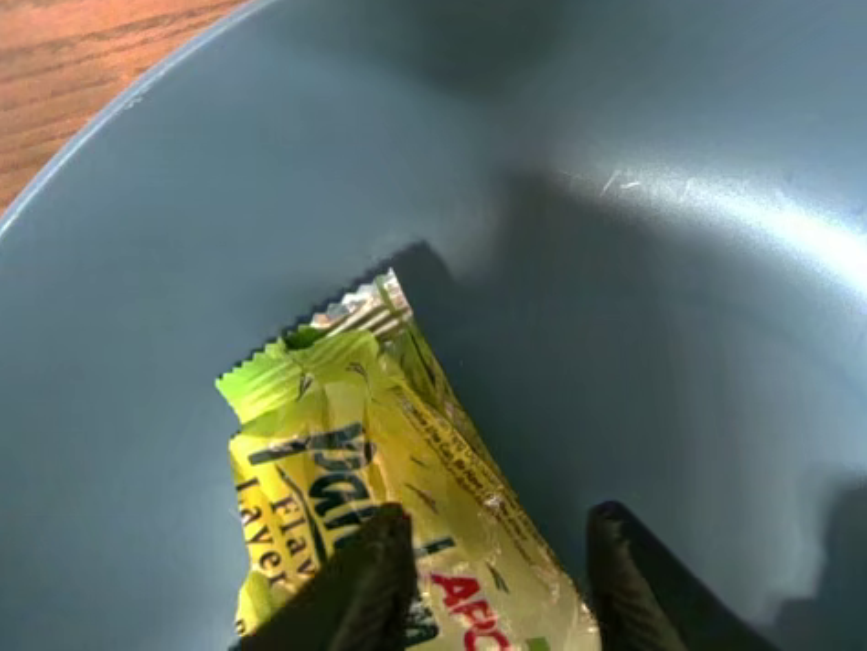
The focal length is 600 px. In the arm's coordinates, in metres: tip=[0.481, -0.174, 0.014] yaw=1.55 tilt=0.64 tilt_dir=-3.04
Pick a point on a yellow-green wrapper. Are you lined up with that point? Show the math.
Yellow-green wrapper: pixel (392, 470)
Spot straight below the gripper: (489, 533)
Offset right in the picture: about -0.014 m
Offset up in the picture: about 0.010 m
Picture right, in the arm's axes = (cos(yaw), sin(yaw)) = (cos(1.55), sin(1.55)) = (0.021, 1.000)
Picture up, in the arm's axes = (-sin(yaw), cos(yaw)) = (-1.000, 0.021)
Move = offset right * picture right + offset up * picture up = -0.014 * (0.021, 1.000) + 0.010 * (-1.000, 0.021) = (-0.010, -0.014) m
Goal = tip + move = (0.481, -0.174) + (-0.010, -0.014) = (0.471, -0.188) m
Distance to move = sqrt((-0.010)^2 + (-0.014)^2) = 0.017 m
Lined up (within 0.02 m)? 0.017 < 0.02, so yes
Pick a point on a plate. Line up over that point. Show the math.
Plate: pixel (730, 267)
Spot straight below the gripper: (489, 533)
Offset right in the picture: about 0.041 m
Offset up in the picture: about 0.044 m
Picture right, in the arm's axes = (cos(yaw), sin(yaw)) = (cos(1.55), sin(1.55)) = (0.021, 1.000)
Picture up, in the arm's axes = (-sin(yaw), cos(yaw)) = (-1.000, 0.021)
Move = offset right * picture right + offset up * picture up = 0.041 * (0.021, 1.000) + 0.044 * (-1.000, 0.021) = (-0.043, 0.042) m
Goal = tip + move = (0.481, -0.174) + (-0.043, 0.042) = (0.438, -0.132) m
Distance to move = sqrt((-0.043)^2 + 0.042^2) = 0.060 m
Lined up already (within 0.02 m)? 0.060 >= 0.02, so no
